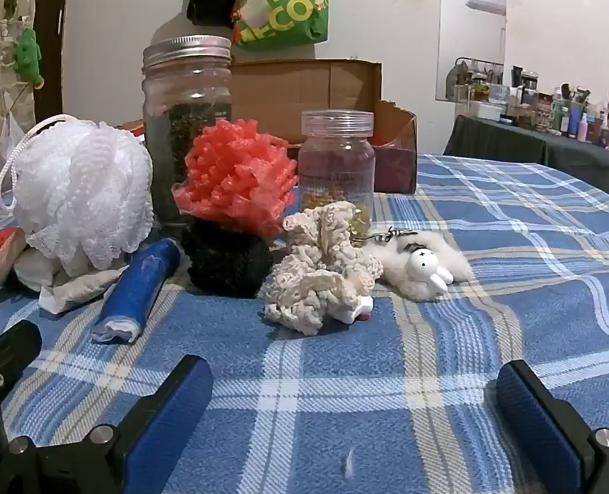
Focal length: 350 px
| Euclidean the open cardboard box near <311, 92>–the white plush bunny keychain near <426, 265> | 0.436m. |
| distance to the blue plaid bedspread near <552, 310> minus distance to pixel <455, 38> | -0.987m. |
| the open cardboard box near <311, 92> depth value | 0.502m. |
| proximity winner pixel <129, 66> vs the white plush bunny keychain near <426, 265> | The white plush bunny keychain near <426, 265>. |
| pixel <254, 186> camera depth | 0.140m. |
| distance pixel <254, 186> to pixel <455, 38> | 1.404m. |
